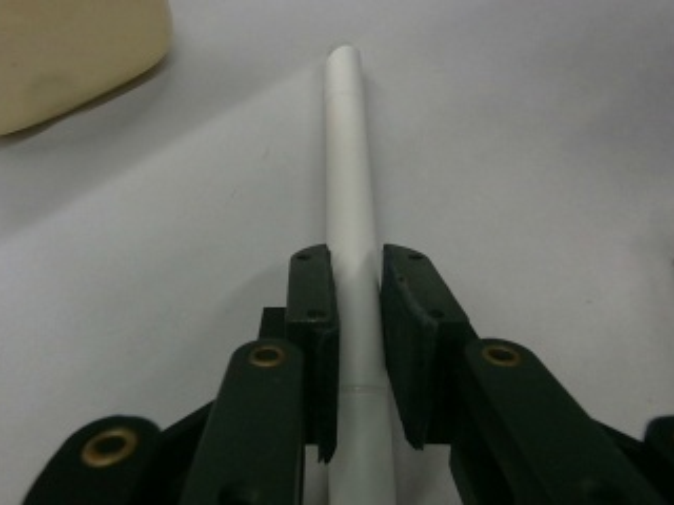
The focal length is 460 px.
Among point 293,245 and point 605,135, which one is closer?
point 293,245

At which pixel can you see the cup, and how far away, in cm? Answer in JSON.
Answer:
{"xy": [7, 53], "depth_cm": 12.1}

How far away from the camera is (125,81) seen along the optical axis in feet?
0.510

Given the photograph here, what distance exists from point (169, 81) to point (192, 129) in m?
0.028

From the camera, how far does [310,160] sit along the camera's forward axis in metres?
0.144

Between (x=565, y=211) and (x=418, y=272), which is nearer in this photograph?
(x=418, y=272)

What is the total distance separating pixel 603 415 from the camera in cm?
10.5

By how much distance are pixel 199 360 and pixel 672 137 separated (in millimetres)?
163

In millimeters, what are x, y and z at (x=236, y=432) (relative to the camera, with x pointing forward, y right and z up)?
(52, -11, -21)

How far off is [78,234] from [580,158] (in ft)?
0.507

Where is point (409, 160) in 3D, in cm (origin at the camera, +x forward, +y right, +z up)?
(14.5, 2.3, 2.9)

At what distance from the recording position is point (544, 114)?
15.8 cm

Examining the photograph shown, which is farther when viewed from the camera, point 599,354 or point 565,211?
point 565,211

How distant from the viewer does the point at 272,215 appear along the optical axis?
133 mm

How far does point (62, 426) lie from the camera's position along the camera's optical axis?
0.331 feet

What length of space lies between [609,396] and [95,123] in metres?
0.171

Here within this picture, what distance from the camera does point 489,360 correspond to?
2.46 inches

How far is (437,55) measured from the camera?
174mm
